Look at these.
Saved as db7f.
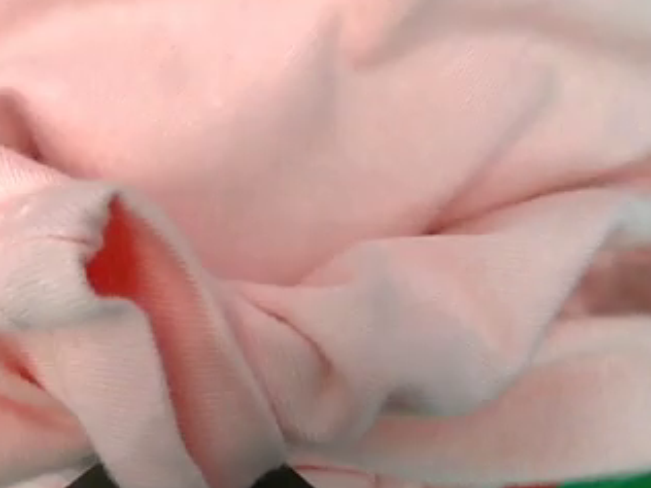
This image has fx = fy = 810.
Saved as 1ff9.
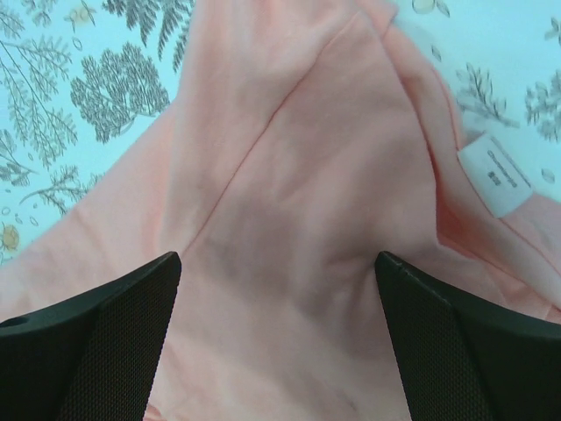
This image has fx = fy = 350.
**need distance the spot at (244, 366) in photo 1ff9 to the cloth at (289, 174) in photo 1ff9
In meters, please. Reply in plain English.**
They're about 0.097 metres apart.

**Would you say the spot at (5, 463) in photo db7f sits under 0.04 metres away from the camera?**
no

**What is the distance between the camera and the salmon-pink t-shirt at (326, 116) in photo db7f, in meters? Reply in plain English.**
The salmon-pink t-shirt at (326, 116) in photo db7f sits about 0.133 metres away.

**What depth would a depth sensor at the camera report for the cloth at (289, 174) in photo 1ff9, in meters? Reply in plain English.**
The cloth at (289, 174) in photo 1ff9 sits about 0.155 metres away.

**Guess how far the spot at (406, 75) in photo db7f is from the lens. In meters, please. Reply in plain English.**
That's 0.137 metres.

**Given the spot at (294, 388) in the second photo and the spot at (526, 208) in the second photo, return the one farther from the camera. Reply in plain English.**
It would be the spot at (294, 388) in the second photo.

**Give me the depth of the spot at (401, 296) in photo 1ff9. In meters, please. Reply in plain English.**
0.118 metres, roughly.

